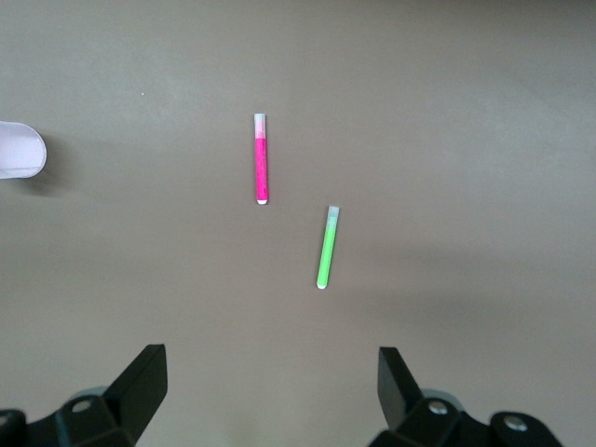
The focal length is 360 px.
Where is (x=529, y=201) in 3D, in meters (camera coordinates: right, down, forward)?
(0.356, -0.036, 0.556)

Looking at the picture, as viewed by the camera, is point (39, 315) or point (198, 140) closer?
point (198, 140)

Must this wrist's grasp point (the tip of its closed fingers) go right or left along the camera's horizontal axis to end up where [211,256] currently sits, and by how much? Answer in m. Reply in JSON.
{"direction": "left", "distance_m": 0.130}

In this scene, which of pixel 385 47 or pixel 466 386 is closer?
pixel 385 47

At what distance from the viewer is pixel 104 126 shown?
53.6 cm

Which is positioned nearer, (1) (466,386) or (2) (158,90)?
(2) (158,90)

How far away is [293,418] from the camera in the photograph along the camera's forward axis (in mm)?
628

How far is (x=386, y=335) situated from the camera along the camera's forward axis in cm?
59.8

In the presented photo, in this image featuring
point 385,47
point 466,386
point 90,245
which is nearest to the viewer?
point 385,47

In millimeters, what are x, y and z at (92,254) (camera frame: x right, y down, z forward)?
(-332, 48, 573)

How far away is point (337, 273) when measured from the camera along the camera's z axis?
57.8cm

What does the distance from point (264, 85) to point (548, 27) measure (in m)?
0.415

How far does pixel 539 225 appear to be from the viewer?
1.846 feet

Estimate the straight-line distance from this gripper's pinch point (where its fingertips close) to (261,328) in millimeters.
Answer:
450

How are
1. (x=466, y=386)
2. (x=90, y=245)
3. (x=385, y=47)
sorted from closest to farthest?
1. (x=385, y=47)
2. (x=90, y=245)
3. (x=466, y=386)

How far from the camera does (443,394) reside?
0.608 metres

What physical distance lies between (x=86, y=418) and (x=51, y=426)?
11 millimetres

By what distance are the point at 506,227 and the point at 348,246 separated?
0.818ft

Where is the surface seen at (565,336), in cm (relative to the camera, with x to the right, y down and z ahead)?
(44.5, 18.7, 59.8)

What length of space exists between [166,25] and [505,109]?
0.509m

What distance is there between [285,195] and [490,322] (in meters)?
0.399

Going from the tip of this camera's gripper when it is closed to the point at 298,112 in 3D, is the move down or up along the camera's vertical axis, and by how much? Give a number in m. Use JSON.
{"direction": "up", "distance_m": 0.226}

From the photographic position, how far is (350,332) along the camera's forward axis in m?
0.597

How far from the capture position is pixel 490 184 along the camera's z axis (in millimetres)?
551

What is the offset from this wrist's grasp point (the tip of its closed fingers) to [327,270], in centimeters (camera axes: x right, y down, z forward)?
(5.3, 1.2, 40.7)

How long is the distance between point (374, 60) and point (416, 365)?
0.494m

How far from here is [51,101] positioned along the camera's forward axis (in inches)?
20.85
